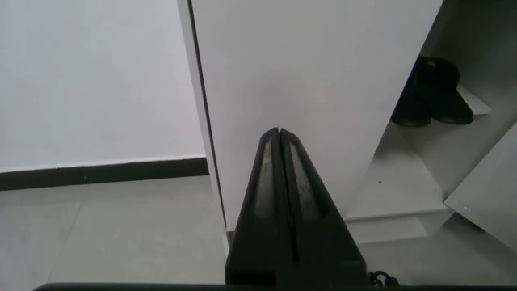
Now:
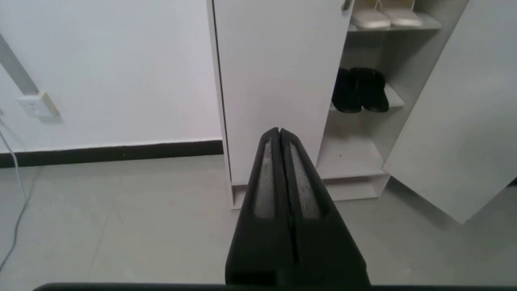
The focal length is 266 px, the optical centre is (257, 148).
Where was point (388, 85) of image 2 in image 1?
[460, 82]
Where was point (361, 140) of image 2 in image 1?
[406, 159]
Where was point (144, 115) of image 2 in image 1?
[104, 125]
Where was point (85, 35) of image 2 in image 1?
out of view
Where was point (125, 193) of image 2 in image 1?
[81, 232]
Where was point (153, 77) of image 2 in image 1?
[109, 72]
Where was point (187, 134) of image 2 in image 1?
[166, 150]
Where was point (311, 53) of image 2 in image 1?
[373, 18]
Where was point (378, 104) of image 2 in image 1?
[454, 113]
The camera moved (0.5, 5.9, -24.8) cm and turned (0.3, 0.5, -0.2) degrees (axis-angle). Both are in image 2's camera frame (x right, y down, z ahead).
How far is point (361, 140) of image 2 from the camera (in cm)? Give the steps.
Match in image 1: (406, 159)
Lens distortion: small
Without the rotation = (406, 159) rotated by (-0.3, -0.5, 0.2) degrees = (403, 161)
Shift in x = 403 - 361 = 42 px
Pixels from centre = 403 - 257 = 146 px
Depth = (focal length * move right - pixels from centre * move ahead) / shift = (266 * 0.5 - 146 * (-24.8)) / 42 = (133 - (-3620.8)) / 42 = 3753.8 / 42 = 89.4 cm
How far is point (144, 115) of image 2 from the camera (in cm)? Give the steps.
Match in image 1: (104, 125)
Lens distortion: small
Without the rotation = (104, 125) rotated by (-0.3, -0.5, 0.2) degrees = (101, 126)
Shift in x = 101 - 144 = -43 px
Pixels from centre = 101 - 257 = -156 px
Depth = (focal length * move right - pixels from centre * move ahead) / shift = (266 * 0.5 - (-156) * (-24.8)) / (-43) = (133 - 3868.8) / (-43) = -3735.8 / (-43) = 86.9 cm
